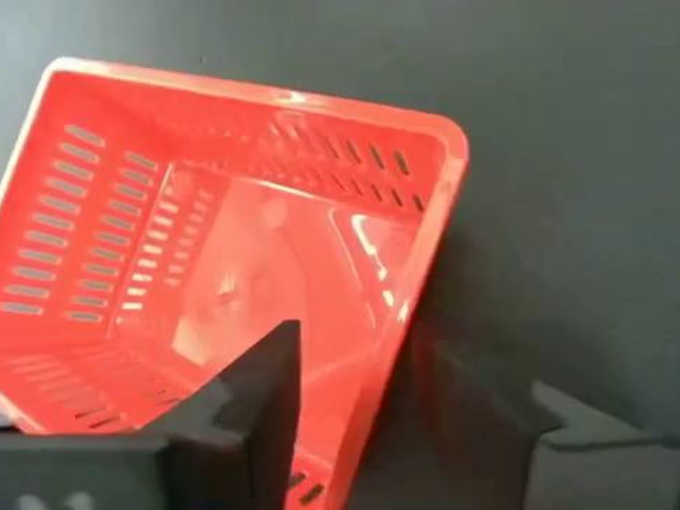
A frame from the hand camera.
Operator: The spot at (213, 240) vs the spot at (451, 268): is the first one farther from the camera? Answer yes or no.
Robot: Yes.
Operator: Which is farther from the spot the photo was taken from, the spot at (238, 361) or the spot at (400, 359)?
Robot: The spot at (400, 359).
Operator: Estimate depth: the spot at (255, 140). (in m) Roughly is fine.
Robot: 0.13 meters.
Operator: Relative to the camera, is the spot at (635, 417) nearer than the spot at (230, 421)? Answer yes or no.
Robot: No.
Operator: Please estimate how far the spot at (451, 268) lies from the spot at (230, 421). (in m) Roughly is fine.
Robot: 0.10 meters.
